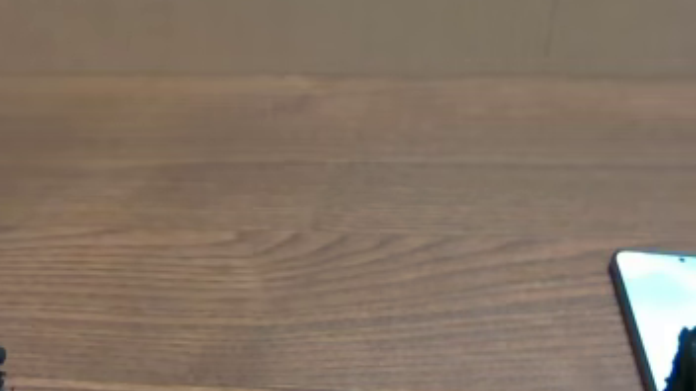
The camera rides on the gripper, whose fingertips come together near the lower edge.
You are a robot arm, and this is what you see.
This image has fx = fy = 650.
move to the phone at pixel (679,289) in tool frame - Right by 191mm; down by 137mm; forward by 203mm.
